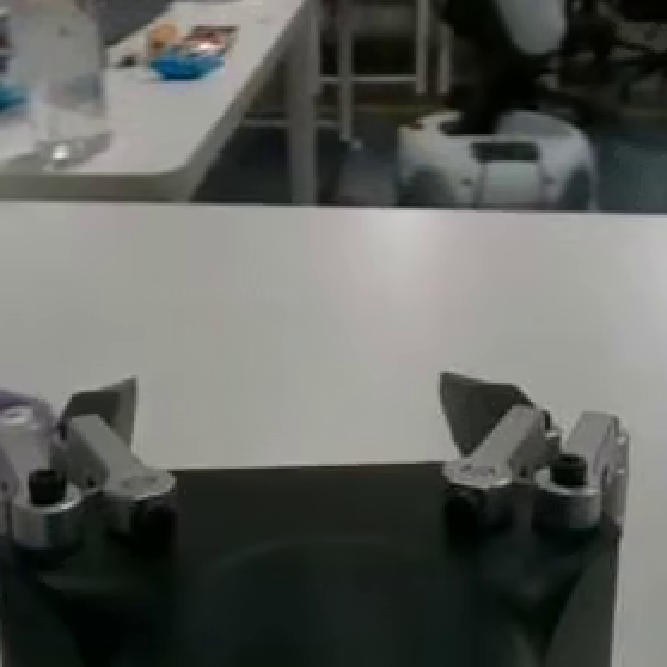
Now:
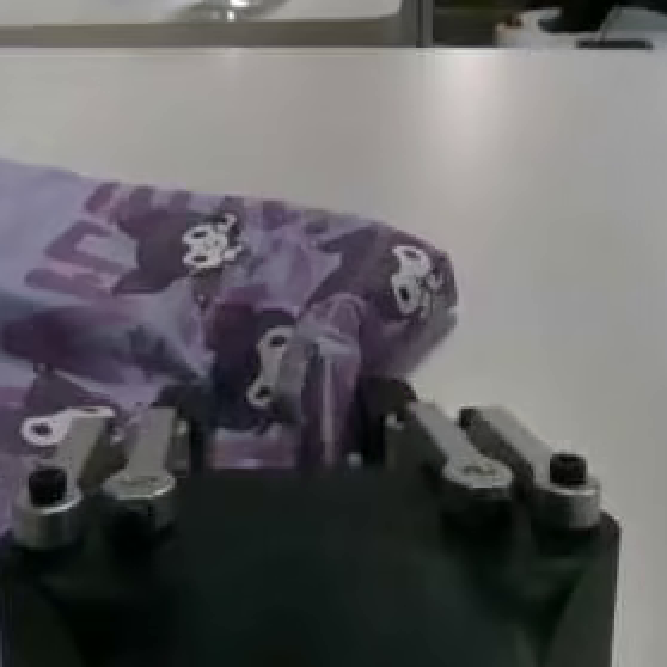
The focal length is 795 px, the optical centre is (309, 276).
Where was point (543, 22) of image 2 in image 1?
[444, 125]
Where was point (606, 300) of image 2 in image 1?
[194, 431]
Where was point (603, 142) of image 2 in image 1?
[272, 295]
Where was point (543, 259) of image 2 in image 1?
[169, 397]
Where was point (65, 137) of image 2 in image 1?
out of view
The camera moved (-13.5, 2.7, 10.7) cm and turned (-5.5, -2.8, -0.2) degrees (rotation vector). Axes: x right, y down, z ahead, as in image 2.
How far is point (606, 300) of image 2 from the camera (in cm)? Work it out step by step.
Same point in image 1: (194, 431)
Lens distortion: small
With the camera's turn undone = (194, 431) rotated by (5.5, 2.8, 0.2) degrees = (234, 352)
Parallax in x = 234 - 606 = -372 px
Pixels from centre = 234 - 309 = -75 px
Depth = (focal length × move right - pixels from centre × move ahead) / parallax = (795 × (-13.5) - (-75) × 10.7) / (-372) = (-10732.5 - (-802.5)) / (-372) = -9930 / (-372) = 26.7 cm
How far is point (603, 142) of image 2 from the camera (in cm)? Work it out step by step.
Same point in image 1: (272, 295)
Lens distortion: small
With the camera's turn undone = (272, 295) rotated by (5.5, 2.8, 0.2) degrees = (311, 219)
Parallax in x = 311 - 603 = -292 px
Pixels from centre = 311 - 309 = 2 px
Depth = (focal length × move right - pixels from centre × move ahead) / parallax = (795 × (-13.5) - 2 × 10.7) / (-292) = (-10732.5 - 21.4) / (-292) = -10753.9 / (-292) = 36.8 cm
